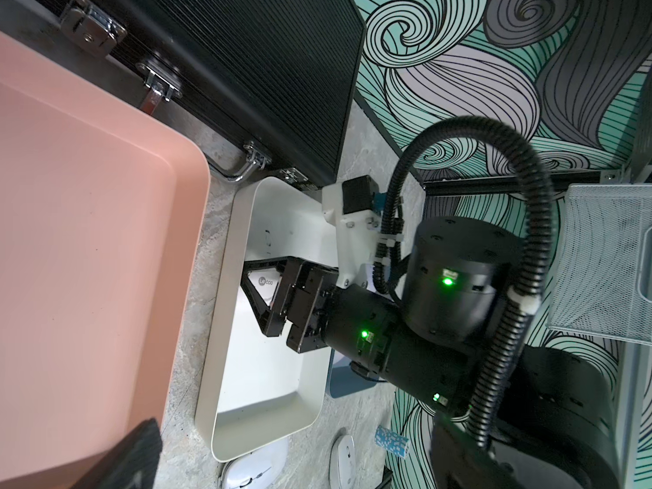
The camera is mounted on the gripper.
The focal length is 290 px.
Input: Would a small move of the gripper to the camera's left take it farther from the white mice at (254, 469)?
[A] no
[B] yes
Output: [A] no
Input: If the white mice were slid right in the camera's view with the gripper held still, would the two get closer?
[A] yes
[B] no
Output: [A] yes
